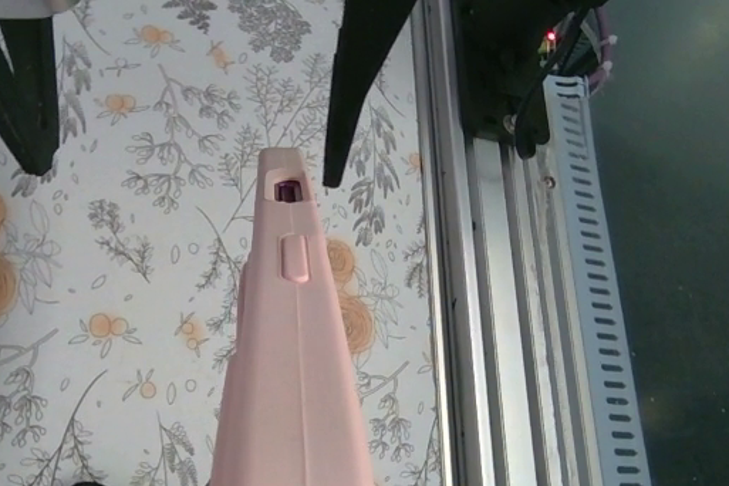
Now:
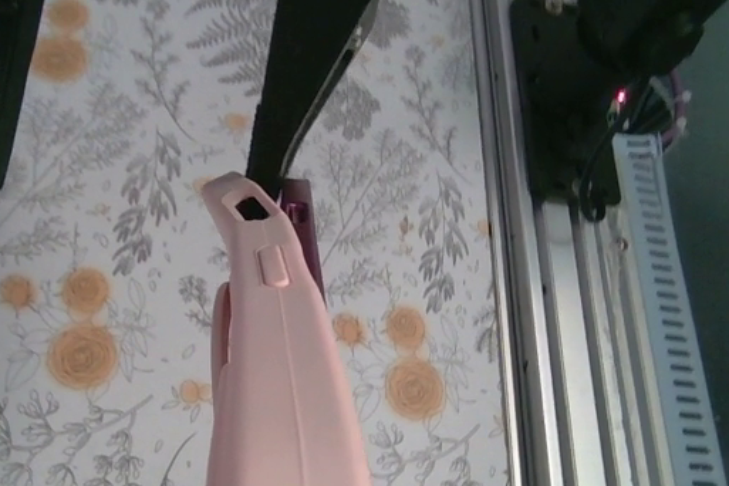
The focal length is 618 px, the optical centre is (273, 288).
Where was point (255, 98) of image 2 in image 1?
[174, 11]
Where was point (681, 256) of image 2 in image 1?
[604, 197]
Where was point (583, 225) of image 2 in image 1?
[513, 162]
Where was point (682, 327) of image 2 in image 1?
[603, 266]
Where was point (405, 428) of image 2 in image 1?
hidden
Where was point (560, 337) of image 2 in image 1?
[489, 274]
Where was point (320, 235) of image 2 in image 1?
[245, 161]
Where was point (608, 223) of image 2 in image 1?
[537, 161]
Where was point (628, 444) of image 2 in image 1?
[552, 379]
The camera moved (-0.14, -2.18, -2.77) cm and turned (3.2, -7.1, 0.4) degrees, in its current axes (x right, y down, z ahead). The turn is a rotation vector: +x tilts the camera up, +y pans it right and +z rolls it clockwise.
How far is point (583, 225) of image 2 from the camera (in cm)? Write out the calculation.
Match in image 1: (513, 162)
Lens distortion: small
With the camera's turn undone = (513, 162) rotated by (-3.2, 7.1, -0.4) degrees = (602, 189)
Shift in y = 189 - 225 = -36 px
Pixels from centre = 189 - 288 = -99 px
Depth = (focal length · move down - pixels from centre · move ahead) / shift = (618 · (-2.18) - (-99) · (-2.77)) / (-36) = (-1347.24 - 274.23) / (-36) = -1621.47 / (-36) = 45.0 cm
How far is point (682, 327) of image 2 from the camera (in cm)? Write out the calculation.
Match in image 1: (603, 266)
Lens distortion: small
With the camera's turn undone = (603, 266) rotated by (-3.2, 7.1, -0.4) degrees = (709, 297)
Shift in y = 297 - 327 = -30 px
Pixels from centre = 297 - 288 = 9 px
Depth = (focal length · move down - pixels from centre · move ahead) / shift = (618 · (-2.18) - 9 · (-2.77)) / (-30) = (-1347.24 - (-24.93)) / (-30) = -1322.31 / (-30) = 44.1 cm
